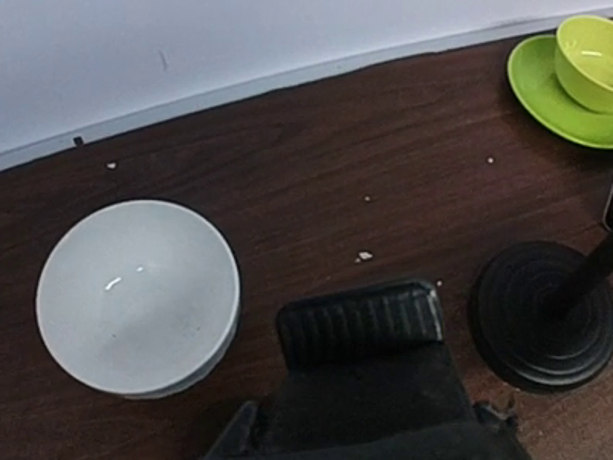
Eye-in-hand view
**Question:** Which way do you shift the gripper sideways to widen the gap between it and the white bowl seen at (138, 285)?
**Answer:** right

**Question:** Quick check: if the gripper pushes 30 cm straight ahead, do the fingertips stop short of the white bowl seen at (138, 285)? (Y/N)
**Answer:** N.

